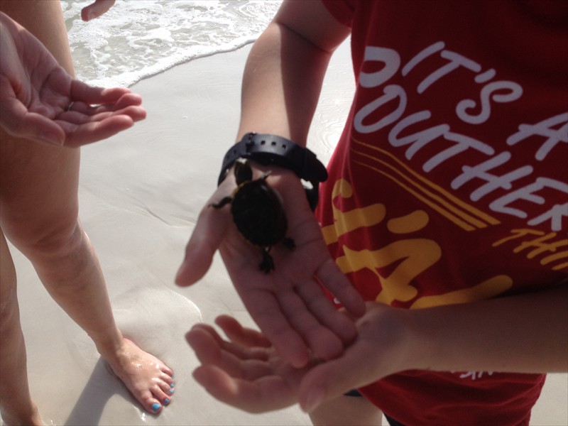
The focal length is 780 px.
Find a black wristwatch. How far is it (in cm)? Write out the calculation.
Location: (278, 157)
Edge pixels: (231, 146), (326, 175)
Apparent span = sqrt((326 - 231)^2 + (175 - 146)^2) = 99 px
Actual span: about 6.7 cm
Distance from the camera = focal length * actual span / apparent span = 780 * 6.7 / 99 = 52.8 cm
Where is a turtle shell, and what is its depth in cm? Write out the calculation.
Location: (259, 214)
Edge pixels: (245, 182), (273, 245)
Apparent span = sqrt((273 - 245)^2 + (245 - 182)^2) = 69 px
Actual span: about 4.4 cm
Distance from the camera = focal length * actual span / apparent span = 780 * 4.4 / 69 = 49.7 cm
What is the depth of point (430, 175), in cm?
49.4
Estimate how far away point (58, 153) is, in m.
0.605
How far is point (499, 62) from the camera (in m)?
0.452
